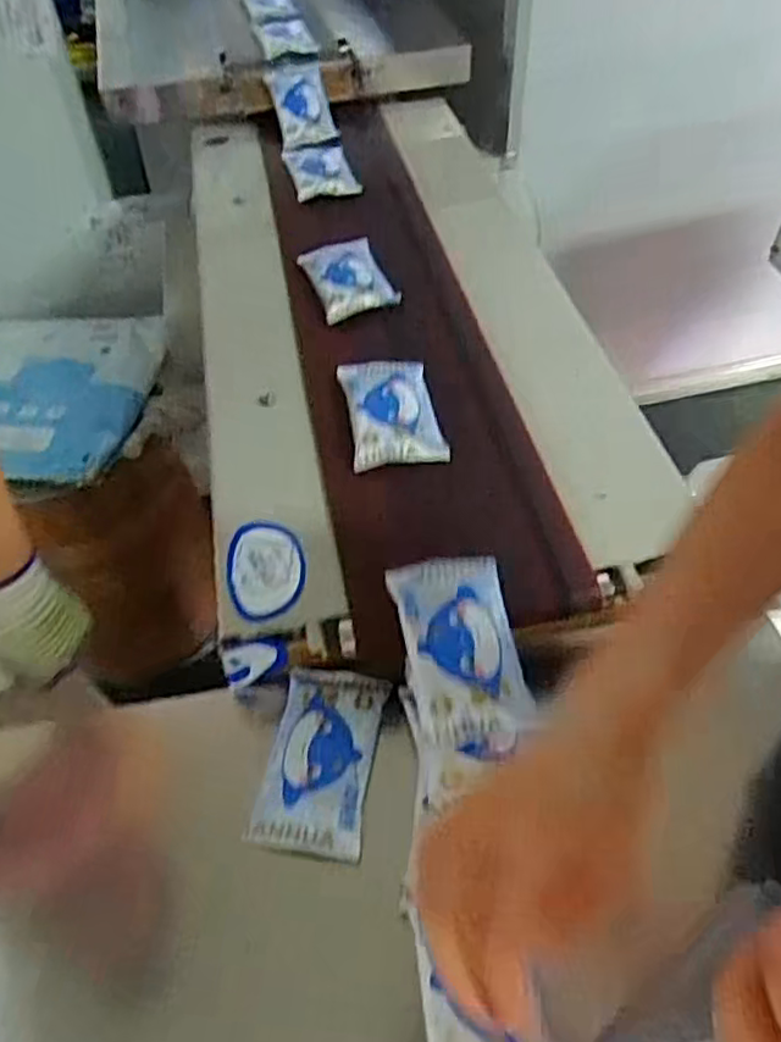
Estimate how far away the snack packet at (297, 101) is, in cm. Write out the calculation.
Endpoints: (289, 64), (312, 146)
Physical span ≈ 13.7 cm
Span in pixels = √((312 - 289)² + (146 - 64)²) = 85 px
Focal length ≈ 750 px
Distance = focal length × physical span / span in pixels = 750 × 13.7 / 85 = 120.9 cm
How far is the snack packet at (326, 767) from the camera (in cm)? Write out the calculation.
Endpoints: (336, 672), (301, 855)
Physical span ≈ 14.6 cm
Span in pixels = √((336 - 301)² + (855 - 672)²) = 186 px
Distance = focal length × physical span / span in pixels = 750 × 14.6 / 186 = 58.9 cm
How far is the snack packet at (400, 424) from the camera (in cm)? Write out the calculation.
Endpoints: (383, 360), (402, 465)
Physical span ≈ 10.3 cm
Span in pixels = √((402 - 383)² + (465 - 360)²) = 107 px
Distance = focal length × physical span / span in pixels = 750 × 10.3 / 107 = 72.2 cm
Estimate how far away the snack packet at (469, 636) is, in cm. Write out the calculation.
Endpoints: (465, 558), (514, 738)
Physical span ≈ 13.9 cm
Span in pixels = √((514 - 465)² + (738 - 558)²) = 187 px
Distance = focal length × physical span / span in pixels = 750 × 13.9 / 187 = 55.7 cm
